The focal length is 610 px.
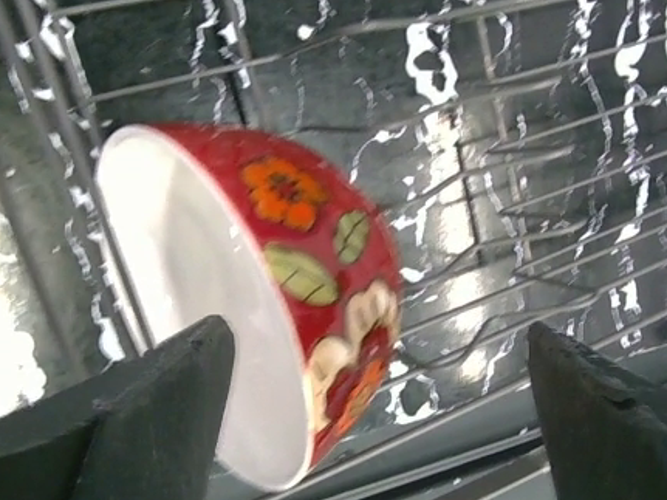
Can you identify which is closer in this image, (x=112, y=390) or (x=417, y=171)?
(x=112, y=390)

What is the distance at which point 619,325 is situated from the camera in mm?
353

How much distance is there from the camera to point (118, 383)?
0.103m

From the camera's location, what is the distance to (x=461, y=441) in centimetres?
32.9

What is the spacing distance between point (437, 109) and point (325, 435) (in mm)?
189

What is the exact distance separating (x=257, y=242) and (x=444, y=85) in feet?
0.601

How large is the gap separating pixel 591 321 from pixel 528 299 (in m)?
0.051

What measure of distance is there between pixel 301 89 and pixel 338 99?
0.018 metres

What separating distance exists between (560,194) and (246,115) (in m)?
0.176

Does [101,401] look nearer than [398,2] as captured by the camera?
Yes

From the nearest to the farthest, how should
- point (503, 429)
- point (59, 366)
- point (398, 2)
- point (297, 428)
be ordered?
point (297, 428)
point (59, 366)
point (398, 2)
point (503, 429)

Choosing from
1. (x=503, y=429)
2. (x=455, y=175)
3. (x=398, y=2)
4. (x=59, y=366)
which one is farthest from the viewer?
(x=503, y=429)

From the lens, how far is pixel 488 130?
0.305m

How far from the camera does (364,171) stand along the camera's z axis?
0.940 ft

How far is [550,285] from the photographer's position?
1.088 feet

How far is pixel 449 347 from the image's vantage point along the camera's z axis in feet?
1.037

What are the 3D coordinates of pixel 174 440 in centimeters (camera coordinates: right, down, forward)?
(-2.8, 3.4, 10.9)

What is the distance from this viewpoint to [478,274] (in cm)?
31.5

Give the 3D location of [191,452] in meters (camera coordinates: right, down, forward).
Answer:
(-0.027, 0.039, 0.119)

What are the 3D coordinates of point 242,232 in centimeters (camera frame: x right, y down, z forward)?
(-2.1, -0.4, 14.7)

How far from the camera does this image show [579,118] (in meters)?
0.322

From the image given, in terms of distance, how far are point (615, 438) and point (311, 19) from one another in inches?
8.93

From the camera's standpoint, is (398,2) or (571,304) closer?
(398,2)
